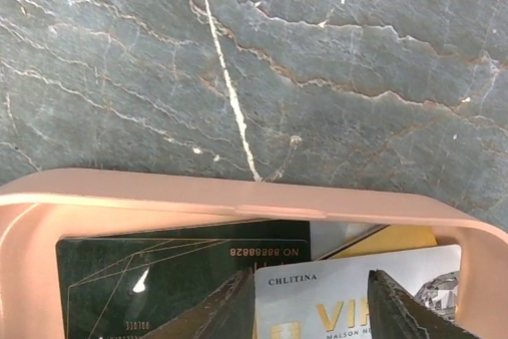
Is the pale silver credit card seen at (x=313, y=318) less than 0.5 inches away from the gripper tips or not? nope
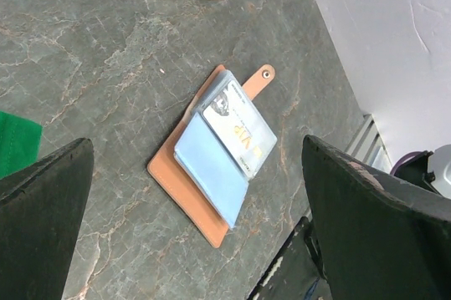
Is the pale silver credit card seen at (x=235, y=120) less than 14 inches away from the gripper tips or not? yep
